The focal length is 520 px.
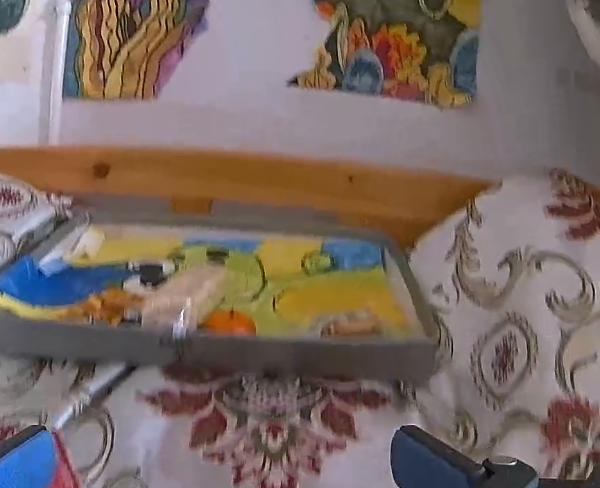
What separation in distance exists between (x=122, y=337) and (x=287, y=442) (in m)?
0.14

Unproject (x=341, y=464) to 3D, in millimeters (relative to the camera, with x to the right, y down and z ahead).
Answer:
(27, 127, 284)

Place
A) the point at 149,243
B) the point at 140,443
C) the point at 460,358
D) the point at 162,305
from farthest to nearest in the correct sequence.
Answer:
the point at 149,243 > the point at 460,358 > the point at 162,305 > the point at 140,443

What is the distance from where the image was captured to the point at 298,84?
62.8 centimetres

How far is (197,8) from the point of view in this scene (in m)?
0.61

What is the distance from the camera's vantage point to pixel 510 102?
0.63 meters

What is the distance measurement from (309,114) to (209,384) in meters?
0.40

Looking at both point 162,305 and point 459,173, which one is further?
point 459,173

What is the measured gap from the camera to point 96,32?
23.81 inches

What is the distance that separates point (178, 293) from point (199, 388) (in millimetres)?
72

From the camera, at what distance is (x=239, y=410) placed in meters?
0.32

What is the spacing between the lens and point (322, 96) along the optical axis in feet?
2.07

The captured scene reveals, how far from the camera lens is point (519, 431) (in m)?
0.27

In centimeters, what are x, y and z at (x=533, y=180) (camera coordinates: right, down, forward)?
(23.7, -6.9, 48.4)

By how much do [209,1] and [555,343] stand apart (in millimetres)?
550

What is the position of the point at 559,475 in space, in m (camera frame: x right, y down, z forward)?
(0.146, 0.119, 0.236)

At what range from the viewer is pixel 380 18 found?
24.13 inches

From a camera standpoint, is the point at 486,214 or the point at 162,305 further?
the point at 486,214

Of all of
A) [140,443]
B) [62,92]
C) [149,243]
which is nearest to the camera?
[140,443]

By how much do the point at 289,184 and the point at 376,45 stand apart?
8.70 inches

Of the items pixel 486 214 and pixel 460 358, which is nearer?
pixel 460 358

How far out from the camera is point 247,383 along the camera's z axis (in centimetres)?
34.4

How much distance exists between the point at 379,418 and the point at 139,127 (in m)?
0.48
